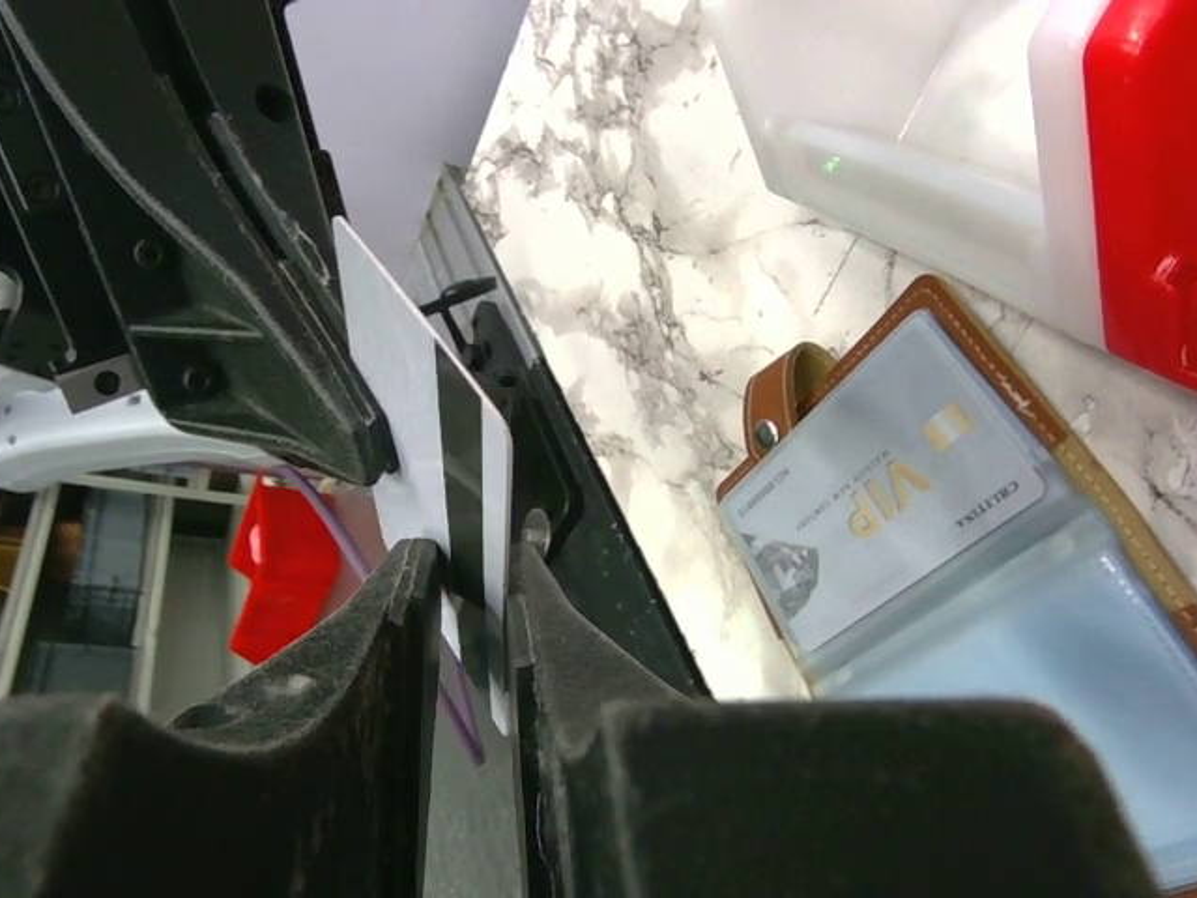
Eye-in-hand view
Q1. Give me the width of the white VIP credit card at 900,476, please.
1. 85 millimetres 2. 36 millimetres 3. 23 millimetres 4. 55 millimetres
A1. 4

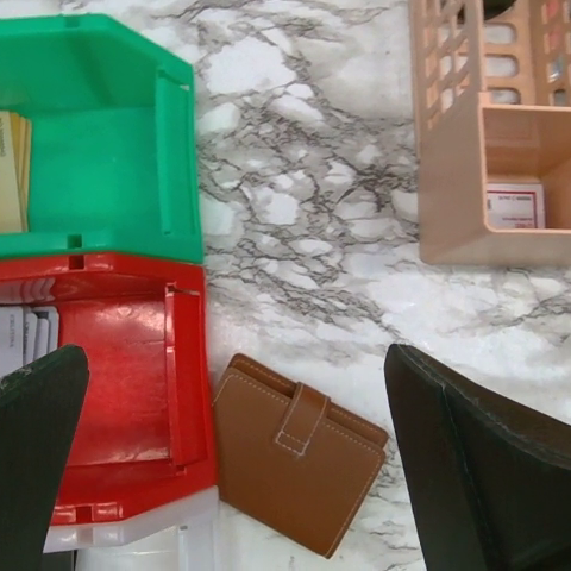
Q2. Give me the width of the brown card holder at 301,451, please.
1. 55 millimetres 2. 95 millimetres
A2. 2

